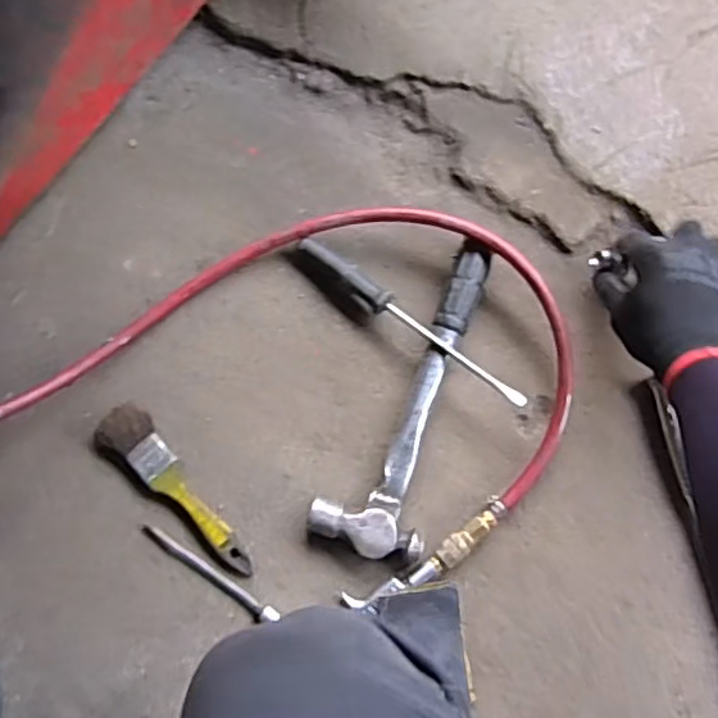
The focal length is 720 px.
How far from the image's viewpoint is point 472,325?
654 mm

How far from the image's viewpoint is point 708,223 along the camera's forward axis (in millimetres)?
640

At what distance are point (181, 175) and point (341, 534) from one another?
0.364 meters

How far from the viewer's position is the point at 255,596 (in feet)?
2.029

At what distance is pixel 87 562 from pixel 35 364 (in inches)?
7.35

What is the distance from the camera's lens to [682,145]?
25.73 inches

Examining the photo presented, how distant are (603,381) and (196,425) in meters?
0.368

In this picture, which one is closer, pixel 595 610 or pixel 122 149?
pixel 595 610

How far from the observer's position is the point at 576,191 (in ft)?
2.157

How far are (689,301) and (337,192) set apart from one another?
32.5 centimetres

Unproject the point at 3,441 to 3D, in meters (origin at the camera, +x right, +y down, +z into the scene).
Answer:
(-0.322, 0.075, 0.648)

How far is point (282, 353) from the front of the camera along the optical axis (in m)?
0.655

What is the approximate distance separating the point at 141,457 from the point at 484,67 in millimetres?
476

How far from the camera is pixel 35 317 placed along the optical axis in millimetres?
666

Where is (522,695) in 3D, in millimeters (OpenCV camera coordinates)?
(138, 284, 605)

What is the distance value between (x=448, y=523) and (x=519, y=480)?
0.240ft

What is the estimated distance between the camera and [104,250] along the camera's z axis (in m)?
0.670

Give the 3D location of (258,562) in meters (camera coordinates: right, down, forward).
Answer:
(-0.088, 0.177, 0.625)

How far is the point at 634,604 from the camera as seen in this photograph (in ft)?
2.006
